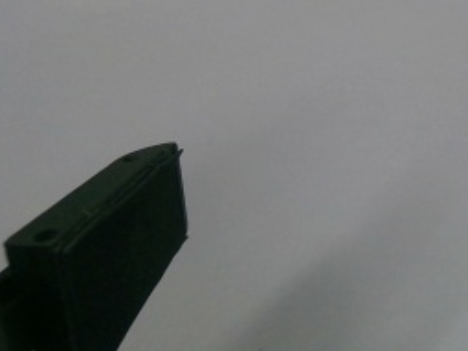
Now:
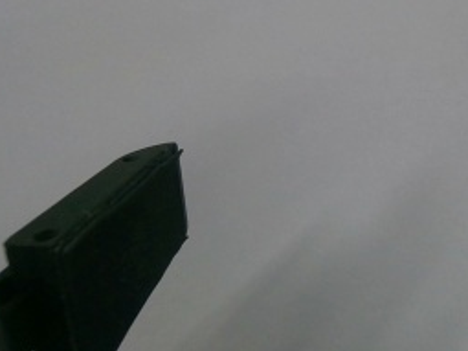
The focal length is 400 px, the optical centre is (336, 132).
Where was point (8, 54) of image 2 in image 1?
[63, 64]
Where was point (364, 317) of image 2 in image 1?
[382, 322]
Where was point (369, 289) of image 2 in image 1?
[388, 297]
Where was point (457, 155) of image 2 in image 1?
out of view
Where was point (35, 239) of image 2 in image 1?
on the gripper
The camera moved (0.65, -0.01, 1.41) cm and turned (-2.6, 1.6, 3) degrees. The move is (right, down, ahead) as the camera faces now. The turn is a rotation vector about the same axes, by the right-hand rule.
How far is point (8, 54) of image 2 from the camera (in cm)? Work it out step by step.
Match in image 1: (63, 64)
Lens distortion: small
Corrected for the turn = (63, 64) rotated by (2.6, -1.6, -3) degrees = (40, 59)
Disparity in x = 40 − 8 = 32 px
Pixels from centre = 40 − 336 = -296 px
Depth = (focal length × move right − pixels from centre × move ahead) ÷ disparity = (400 × 0.65 − (-296) × 1.41) ÷ 32 = (260 − (-417.36)) ÷ 32 = 677.36 ÷ 32 = 21.2 cm
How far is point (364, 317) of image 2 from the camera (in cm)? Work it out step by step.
Match in image 1: (382, 322)
Lens distortion: small
Corrected for the turn = (382, 322) rotated by (2.6, -1.6, -3) degrees = (379, 297)
Disparity in y = 297 − 317 = -20 px
Pixels from centre = 297 − 132 = 165 px
Depth = (focal length × move down − pixels from centre × move ahead) ÷ disparity = (400 × (-0.01) − 165 × 1.41) ÷ (-20) = (-4 − 232.65) ÷ (-20) = -236.65 ÷ (-20) = 11.8 cm
